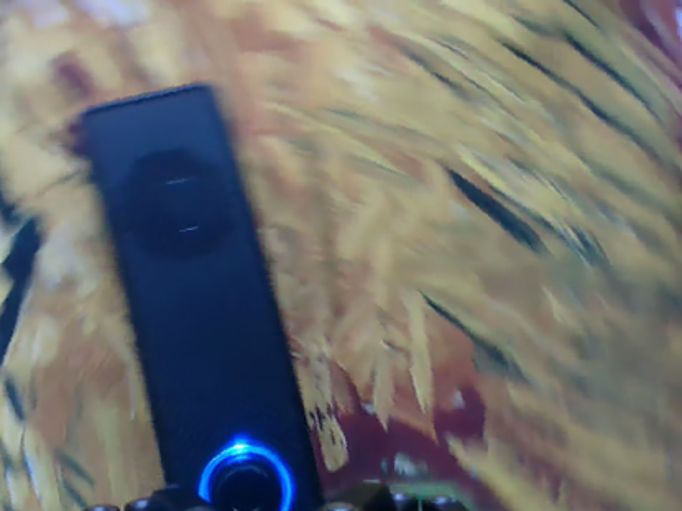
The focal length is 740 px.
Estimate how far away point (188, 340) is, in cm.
28.1
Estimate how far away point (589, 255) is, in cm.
36.3
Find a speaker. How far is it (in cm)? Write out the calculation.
Position in the image: (232, 429)
Opposite edges: (134, 329), (271, 294)
Size in pixels = √((271 − 134)² + (329 − 294)²) = 141 px
True size ≈ 5.4 cm
Distance = focal length × true size ÷ size in pixels = 740 × 5.4 ÷ 141 = 28.3 cm
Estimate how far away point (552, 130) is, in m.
0.362
